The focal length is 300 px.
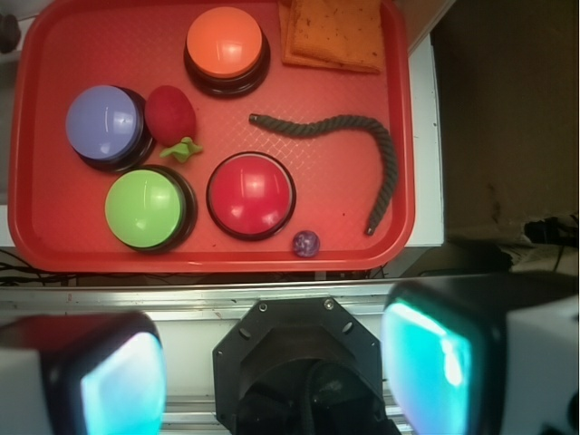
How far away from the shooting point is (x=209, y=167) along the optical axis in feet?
0.979

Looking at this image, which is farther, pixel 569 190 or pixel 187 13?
pixel 187 13

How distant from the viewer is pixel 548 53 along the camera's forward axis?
229mm

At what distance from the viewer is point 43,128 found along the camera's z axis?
0.966 ft

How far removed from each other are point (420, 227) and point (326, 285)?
0.389ft

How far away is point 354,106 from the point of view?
30.8cm

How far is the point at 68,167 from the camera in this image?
29.4 cm

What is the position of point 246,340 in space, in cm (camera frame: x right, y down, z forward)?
(-2.6, 10.3, 25.9)

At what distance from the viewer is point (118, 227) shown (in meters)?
0.265

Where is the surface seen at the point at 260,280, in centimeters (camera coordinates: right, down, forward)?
(-1.5, 5.8, 29.7)

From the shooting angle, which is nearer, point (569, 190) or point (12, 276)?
point (569, 190)

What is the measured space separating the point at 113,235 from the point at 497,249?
1.357 feet

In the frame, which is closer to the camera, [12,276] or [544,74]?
[544,74]

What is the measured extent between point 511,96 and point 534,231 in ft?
0.454

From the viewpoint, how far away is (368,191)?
0.305m

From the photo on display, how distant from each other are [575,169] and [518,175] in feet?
0.188

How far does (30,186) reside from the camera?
0.289 meters

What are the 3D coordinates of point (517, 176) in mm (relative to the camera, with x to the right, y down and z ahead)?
(245, -46, 285)

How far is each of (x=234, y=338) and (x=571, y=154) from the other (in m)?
0.334

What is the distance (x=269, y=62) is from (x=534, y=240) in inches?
13.14

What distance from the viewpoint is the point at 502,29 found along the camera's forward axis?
267 millimetres
